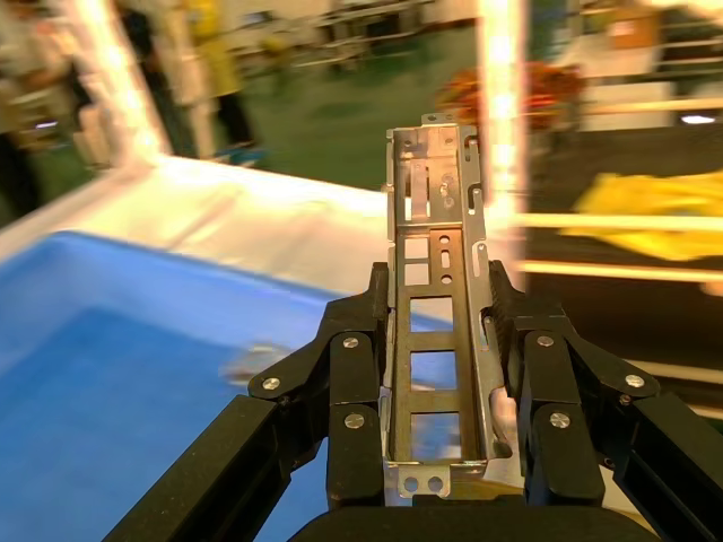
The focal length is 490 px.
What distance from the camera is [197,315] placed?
411 mm

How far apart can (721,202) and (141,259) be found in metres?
1.041

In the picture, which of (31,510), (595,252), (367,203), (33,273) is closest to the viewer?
(31,510)

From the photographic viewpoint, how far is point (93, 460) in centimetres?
33.6

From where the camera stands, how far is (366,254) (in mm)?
520

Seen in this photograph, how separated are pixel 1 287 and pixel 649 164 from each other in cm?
132.3

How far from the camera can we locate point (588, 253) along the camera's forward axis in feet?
3.249

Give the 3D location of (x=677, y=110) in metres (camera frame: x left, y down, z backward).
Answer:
(-1.053, -0.539, -1.543)

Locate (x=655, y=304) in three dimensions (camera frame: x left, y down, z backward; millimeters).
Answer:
(-837, 95, -1319)

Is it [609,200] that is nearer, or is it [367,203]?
[367,203]

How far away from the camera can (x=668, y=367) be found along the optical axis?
1149mm

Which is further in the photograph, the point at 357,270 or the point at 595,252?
the point at 595,252

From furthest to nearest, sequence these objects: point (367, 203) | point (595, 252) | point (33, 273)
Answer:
point (595, 252) > point (367, 203) > point (33, 273)

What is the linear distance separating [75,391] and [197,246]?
0.683 ft

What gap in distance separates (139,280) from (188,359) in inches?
3.15

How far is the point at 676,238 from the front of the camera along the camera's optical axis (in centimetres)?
89.5

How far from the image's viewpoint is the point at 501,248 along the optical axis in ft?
1.654

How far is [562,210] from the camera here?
3.569 ft

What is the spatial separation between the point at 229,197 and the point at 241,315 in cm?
28.0

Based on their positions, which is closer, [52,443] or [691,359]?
[52,443]

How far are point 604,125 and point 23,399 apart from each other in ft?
5.060

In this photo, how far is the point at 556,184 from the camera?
1.185m

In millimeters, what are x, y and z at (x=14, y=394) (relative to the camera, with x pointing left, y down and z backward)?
(257, 92, -388)
